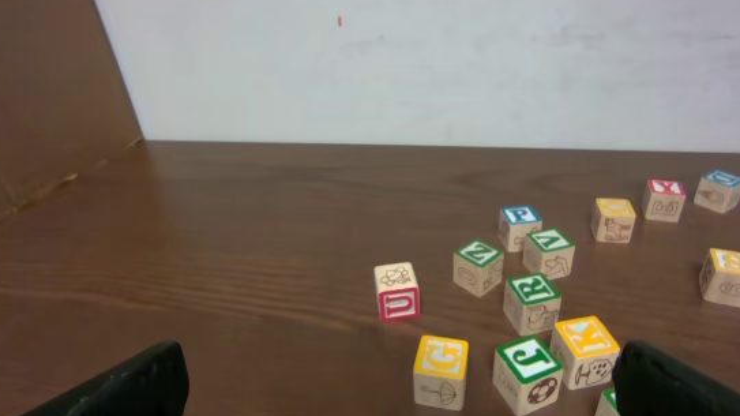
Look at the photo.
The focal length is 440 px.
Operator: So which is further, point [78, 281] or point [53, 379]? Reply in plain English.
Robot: Of point [78, 281] and point [53, 379], the one farther from the camera is point [78, 281].
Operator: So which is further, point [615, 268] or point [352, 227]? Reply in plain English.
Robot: Of point [615, 268] and point [352, 227], the one farther from the camera is point [352, 227].
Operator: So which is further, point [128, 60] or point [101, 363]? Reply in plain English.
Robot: Of point [128, 60] and point [101, 363], the one farther from the camera is point [128, 60].
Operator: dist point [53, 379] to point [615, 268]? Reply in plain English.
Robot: A straight line from point [53, 379] to point [615, 268] would be 17.2 in long.
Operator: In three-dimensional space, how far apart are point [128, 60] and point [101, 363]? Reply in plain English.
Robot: Measured point to point, point [128, 60] and point [101, 363] are 20.0 in apart.
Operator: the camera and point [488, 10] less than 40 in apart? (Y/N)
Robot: Y.
